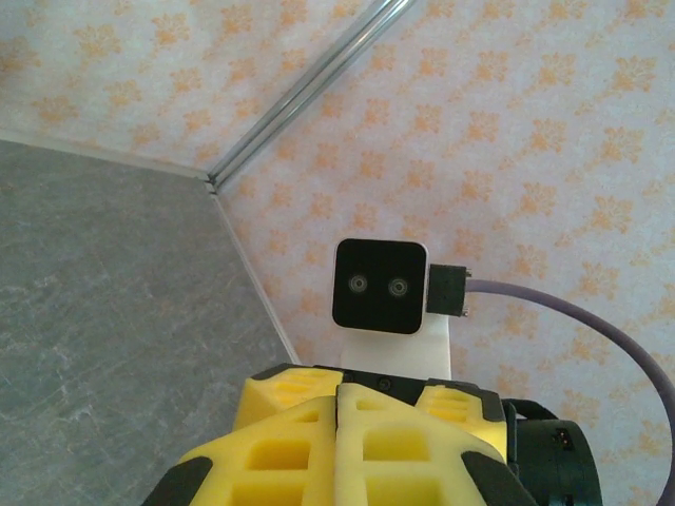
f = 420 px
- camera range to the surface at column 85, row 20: 49.9 centimetres
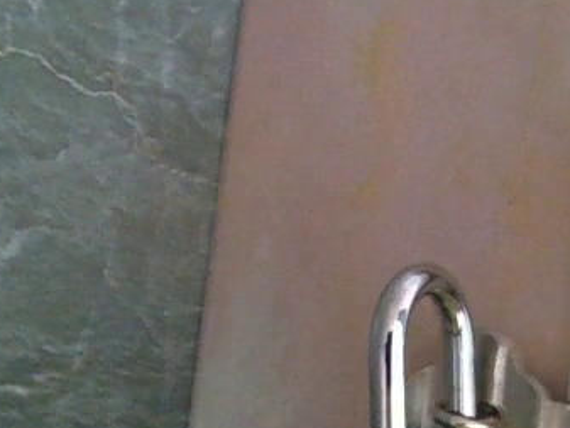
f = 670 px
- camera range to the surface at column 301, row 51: 13.1 centimetres
